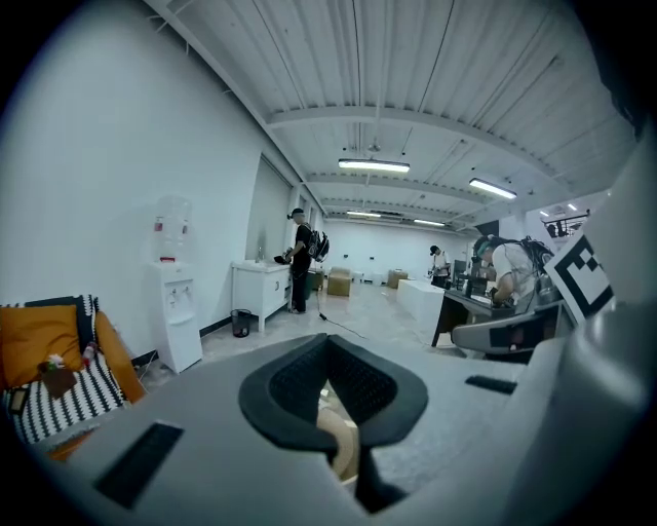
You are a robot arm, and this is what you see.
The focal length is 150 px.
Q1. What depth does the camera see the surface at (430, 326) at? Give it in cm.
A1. It's 225.8 cm away.

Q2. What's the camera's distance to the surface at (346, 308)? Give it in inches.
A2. That's 118.2 in.

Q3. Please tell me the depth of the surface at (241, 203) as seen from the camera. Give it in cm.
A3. It's about 180.3 cm away.

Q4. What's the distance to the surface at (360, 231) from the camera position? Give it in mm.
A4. Somewhere near 5117 mm.

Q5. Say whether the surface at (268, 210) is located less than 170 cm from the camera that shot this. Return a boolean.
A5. false

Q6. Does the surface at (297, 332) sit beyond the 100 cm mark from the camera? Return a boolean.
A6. true

